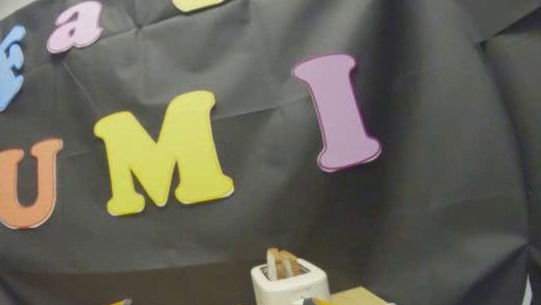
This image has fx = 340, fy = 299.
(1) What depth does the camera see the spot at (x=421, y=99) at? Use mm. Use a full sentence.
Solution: From the lens, the spot at (x=421, y=99) is about 782 millimeters away.
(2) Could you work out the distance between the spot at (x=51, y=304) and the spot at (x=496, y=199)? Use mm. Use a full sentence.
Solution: The straight-line distance between the spot at (x=51, y=304) and the spot at (x=496, y=199) is 1276 millimeters.
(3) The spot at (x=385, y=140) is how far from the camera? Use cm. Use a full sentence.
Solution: In camera coordinates, the spot at (x=385, y=140) has a depth of 77.8 centimeters.
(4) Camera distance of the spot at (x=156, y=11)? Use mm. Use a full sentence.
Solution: The camera is separated from the spot at (x=156, y=11) by 932 millimeters.
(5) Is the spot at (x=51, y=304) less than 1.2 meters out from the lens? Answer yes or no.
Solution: Yes.
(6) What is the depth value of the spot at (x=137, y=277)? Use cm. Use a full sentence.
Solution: The distance from the camera to the spot at (x=137, y=277) is 75.5 centimeters.
